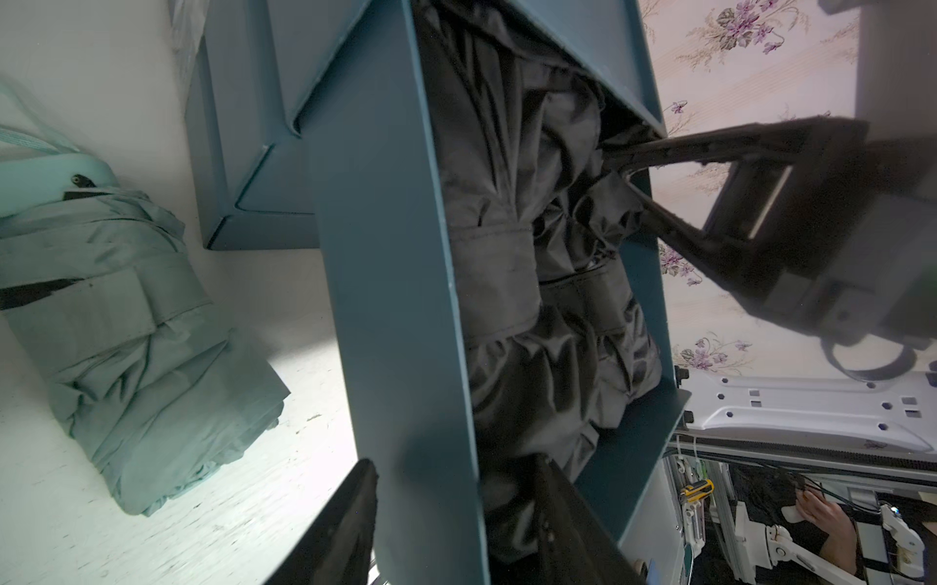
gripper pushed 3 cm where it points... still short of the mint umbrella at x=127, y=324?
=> yes
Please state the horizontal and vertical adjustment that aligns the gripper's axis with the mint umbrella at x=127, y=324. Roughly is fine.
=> left: 15 cm; up: 1 cm
